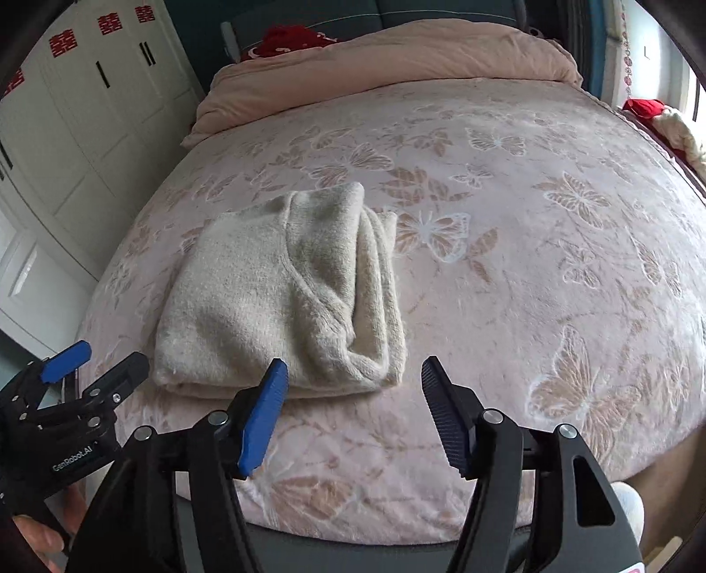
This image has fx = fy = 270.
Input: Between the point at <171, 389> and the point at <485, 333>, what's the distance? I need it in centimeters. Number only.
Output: 31.8
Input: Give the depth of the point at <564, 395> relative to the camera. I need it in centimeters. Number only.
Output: 17.0
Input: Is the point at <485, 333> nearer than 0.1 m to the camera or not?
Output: no
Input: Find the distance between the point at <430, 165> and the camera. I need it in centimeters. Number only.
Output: 39.1
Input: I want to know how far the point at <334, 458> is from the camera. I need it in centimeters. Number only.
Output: 19.1
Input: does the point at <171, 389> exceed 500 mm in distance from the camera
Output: no
